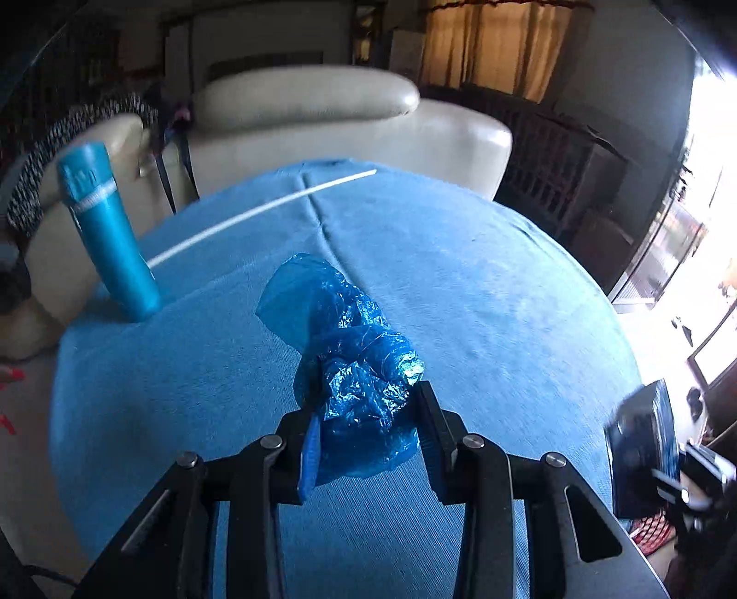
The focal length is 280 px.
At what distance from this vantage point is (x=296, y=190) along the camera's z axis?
0.503m

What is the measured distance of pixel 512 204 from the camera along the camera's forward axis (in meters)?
1.887

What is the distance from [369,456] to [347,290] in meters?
0.089

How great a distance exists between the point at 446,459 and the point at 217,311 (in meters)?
0.296

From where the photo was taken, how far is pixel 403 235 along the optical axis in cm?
41.6

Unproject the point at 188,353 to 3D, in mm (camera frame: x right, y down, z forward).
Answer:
(-186, 38, 251)

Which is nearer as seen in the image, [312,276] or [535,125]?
[312,276]

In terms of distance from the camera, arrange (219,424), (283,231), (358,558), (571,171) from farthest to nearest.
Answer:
1. (571,171)
2. (283,231)
3. (219,424)
4. (358,558)

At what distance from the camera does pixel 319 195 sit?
49.0 cm

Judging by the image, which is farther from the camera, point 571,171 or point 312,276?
point 571,171

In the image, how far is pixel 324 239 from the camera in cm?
39.3

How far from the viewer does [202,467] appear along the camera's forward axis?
2.47 inches

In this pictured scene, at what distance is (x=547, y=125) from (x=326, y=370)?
84.69 inches

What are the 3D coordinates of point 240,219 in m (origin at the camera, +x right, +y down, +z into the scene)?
(-0.213, -0.162, 0.421)

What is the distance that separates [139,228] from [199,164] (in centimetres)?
22.8

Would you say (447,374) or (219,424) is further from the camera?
(447,374)

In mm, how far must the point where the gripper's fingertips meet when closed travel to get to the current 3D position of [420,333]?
174

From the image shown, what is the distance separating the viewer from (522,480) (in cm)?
6.2

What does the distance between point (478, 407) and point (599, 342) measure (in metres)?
0.245

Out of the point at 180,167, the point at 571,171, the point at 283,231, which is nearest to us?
the point at 283,231

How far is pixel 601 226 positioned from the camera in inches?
52.41

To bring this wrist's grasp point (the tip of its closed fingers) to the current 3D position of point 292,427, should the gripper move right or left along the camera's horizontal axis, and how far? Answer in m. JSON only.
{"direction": "left", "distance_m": 0.024}

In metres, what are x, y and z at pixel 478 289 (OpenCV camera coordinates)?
(0.146, -0.035, 0.349)

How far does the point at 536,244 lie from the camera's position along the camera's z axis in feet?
1.497

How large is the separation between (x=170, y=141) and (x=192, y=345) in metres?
0.513

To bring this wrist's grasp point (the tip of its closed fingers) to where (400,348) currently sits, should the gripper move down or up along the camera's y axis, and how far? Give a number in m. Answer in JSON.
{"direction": "up", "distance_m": 0.021}

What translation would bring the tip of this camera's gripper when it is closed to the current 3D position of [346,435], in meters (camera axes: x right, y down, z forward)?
(-0.007, 0.010, -0.032)
